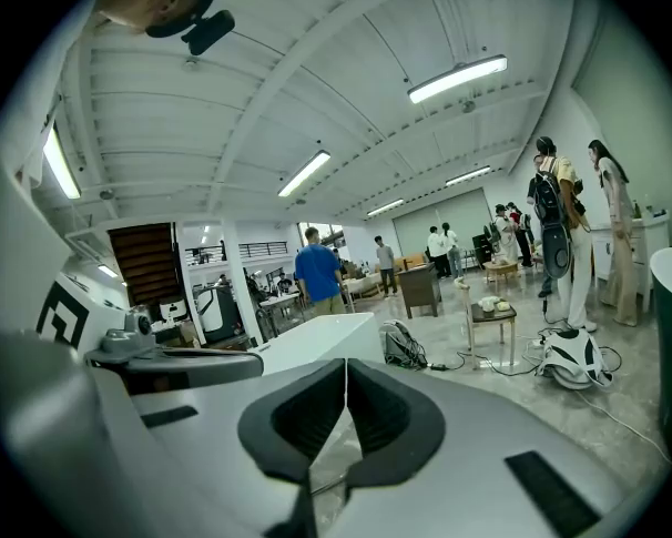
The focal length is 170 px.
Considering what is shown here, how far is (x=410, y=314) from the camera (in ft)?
7.916

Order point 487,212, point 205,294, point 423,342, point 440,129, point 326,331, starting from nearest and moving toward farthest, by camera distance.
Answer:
point 326,331, point 423,342, point 440,129, point 205,294, point 487,212

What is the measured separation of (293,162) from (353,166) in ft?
3.464

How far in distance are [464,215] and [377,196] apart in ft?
8.618

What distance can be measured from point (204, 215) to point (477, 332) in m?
4.556

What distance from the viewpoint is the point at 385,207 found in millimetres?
4645

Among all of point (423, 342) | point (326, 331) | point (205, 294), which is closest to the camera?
point (326, 331)

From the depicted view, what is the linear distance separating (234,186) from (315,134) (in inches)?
59.90

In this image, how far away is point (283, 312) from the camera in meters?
3.726

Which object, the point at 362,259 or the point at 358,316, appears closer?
the point at 358,316

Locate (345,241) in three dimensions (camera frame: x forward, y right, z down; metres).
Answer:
(4.909, 0.275, -0.823)

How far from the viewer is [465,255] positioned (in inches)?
161.84

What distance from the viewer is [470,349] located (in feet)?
3.813

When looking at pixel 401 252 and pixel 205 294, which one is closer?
pixel 205 294

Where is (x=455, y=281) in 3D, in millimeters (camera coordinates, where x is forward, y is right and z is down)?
(1137, 937, 92)

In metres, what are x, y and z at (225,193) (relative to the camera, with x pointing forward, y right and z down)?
(2.709, -2.073, -1.414)

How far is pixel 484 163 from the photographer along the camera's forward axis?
9.348ft

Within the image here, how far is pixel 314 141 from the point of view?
2145 mm

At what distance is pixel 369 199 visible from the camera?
4.745 metres

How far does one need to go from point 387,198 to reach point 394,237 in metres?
1.259

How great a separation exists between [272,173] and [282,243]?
7.251 feet

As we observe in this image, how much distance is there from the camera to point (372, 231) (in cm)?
507.9

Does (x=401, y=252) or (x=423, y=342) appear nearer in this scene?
(x=423, y=342)
